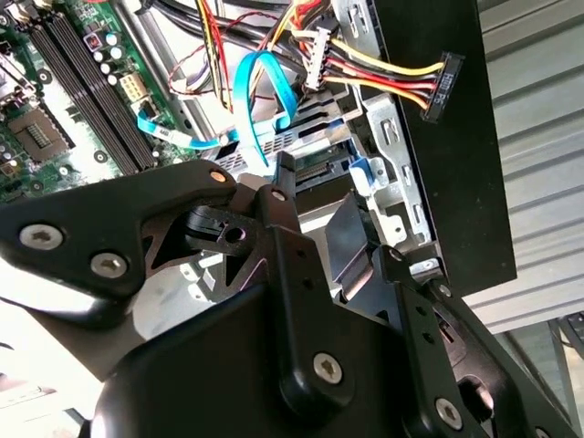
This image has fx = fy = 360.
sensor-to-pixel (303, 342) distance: 6.7cm
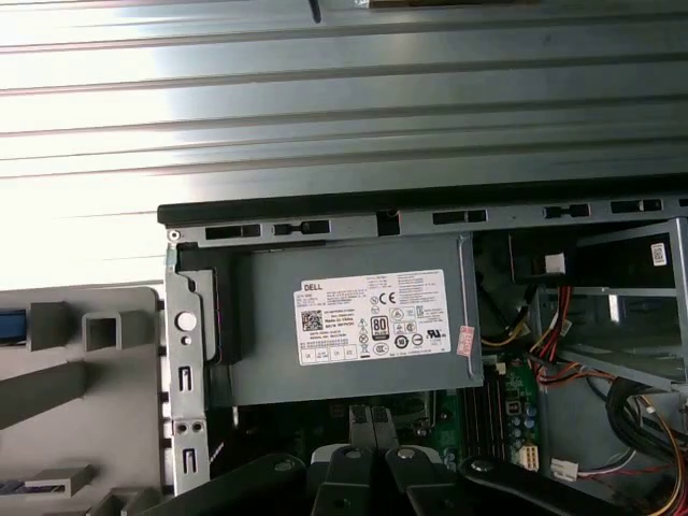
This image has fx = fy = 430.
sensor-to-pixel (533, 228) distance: 21.5cm
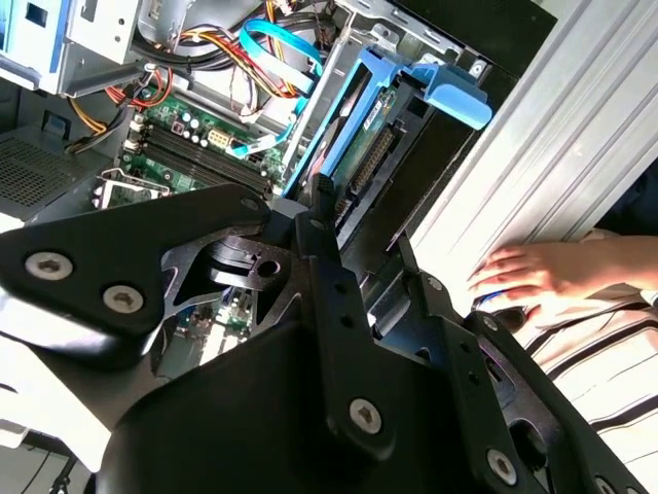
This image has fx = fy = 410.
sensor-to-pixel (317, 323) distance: 7.9cm
